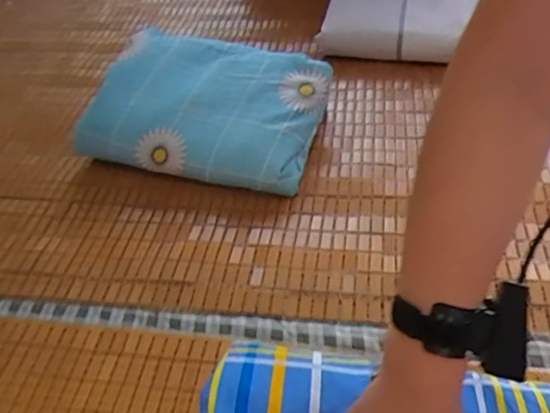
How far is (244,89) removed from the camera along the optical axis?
2.366ft

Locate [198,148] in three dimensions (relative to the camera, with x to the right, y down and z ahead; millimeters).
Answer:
(-105, -79, 687)

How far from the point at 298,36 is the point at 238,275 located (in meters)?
0.604

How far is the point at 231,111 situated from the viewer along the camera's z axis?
710mm

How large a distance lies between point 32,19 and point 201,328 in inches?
31.90

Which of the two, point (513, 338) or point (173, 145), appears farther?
point (173, 145)

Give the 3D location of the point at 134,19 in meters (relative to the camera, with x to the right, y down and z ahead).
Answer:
(-0.303, -0.403, 1.086)

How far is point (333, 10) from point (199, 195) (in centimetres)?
46.7

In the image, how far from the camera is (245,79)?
0.729m

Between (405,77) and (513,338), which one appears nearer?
(513,338)

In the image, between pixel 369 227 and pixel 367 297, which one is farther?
pixel 369 227

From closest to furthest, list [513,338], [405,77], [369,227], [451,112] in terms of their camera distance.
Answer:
[451,112] < [513,338] < [369,227] < [405,77]

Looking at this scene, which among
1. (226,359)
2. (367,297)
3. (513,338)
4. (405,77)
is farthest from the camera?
(405,77)

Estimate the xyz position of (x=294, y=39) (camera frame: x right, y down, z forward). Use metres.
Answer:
(0.039, -0.335, 1.009)

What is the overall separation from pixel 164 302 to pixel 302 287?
0.165 m

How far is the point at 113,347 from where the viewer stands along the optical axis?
0.556 meters

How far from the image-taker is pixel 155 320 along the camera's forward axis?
0.580 metres

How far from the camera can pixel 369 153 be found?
75.1cm

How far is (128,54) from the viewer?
2.396 ft

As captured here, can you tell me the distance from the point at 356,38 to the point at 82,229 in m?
0.595

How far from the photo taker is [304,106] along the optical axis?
725 mm

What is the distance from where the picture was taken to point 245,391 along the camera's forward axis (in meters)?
0.455

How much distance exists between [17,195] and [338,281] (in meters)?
0.471
